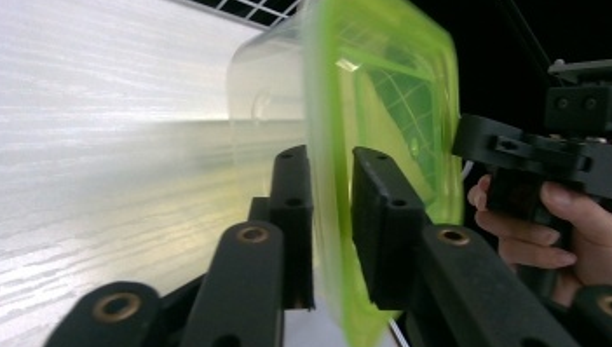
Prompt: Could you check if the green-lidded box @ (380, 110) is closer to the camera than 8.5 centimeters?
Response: No

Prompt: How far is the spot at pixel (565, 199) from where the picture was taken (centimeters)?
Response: 22.8 centimeters from the camera.

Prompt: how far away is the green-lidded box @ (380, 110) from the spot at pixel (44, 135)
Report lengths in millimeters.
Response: The distance is about 272 millimeters.

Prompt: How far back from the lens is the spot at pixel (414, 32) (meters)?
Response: It's 0.200 meters away.

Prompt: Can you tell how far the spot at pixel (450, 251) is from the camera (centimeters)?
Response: The camera is 6.9 centimeters from the spot at pixel (450, 251).

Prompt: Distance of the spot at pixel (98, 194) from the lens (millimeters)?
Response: Roughly 313 millimeters.

